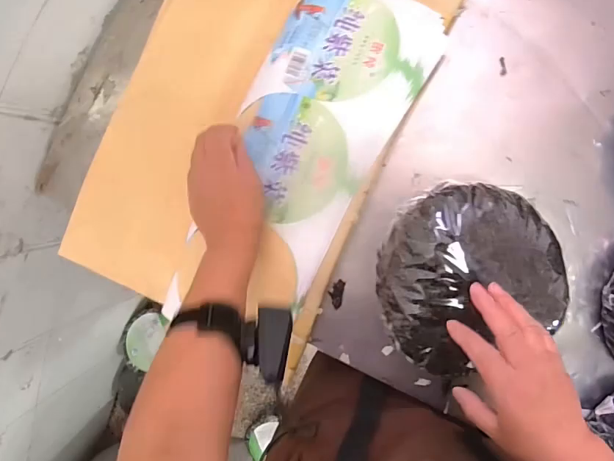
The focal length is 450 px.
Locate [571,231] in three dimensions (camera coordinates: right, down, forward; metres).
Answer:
(0.313, -0.009, 0.474)

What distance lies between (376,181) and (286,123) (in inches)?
4.60

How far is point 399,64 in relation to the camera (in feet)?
1.49

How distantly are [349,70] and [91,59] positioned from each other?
1.163 ft

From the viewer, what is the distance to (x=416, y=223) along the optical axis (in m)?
0.40

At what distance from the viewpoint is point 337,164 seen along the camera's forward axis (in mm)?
469

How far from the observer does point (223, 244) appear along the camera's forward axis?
0.42 meters

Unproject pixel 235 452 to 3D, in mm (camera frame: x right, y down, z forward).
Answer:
(-230, 648, 1220)

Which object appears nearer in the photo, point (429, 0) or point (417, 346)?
point (417, 346)

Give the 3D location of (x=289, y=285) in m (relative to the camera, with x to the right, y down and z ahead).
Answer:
(-0.018, 0.057, 0.470)

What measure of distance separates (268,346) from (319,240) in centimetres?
14.0

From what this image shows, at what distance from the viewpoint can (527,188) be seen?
1.545ft

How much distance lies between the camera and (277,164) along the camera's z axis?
479 mm

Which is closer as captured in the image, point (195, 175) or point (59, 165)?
point (195, 175)

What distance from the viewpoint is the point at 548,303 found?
1.289 feet

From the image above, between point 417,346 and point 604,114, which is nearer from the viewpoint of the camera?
point 417,346

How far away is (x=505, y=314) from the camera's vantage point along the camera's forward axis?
1.062 feet

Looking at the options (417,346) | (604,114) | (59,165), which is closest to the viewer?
(417,346)

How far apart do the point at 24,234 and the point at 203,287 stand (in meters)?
0.41

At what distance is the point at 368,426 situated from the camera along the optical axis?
448 millimetres

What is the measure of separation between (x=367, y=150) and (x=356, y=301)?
0.17 m

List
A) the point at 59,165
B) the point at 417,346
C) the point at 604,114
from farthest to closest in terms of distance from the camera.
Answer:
the point at 59,165 → the point at 604,114 → the point at 417,346

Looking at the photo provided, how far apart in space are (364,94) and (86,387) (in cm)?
98.4
